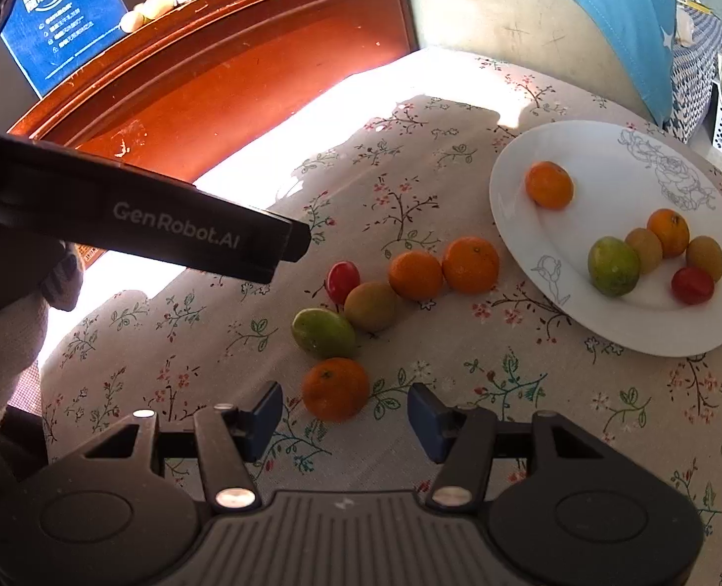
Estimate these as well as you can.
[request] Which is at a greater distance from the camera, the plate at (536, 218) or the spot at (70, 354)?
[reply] The spot at (70, 354)
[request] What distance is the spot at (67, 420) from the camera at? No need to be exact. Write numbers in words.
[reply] Two hundred millimetres
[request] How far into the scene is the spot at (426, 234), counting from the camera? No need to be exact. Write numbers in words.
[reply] Two hundred thirty-two millimetres
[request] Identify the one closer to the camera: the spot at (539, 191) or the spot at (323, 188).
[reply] The spot at (539, 191)
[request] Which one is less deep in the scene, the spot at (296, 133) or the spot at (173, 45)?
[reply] The spot at (173, 45)
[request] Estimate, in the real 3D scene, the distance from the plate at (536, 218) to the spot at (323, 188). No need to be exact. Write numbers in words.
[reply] One hundred sixty millimetres
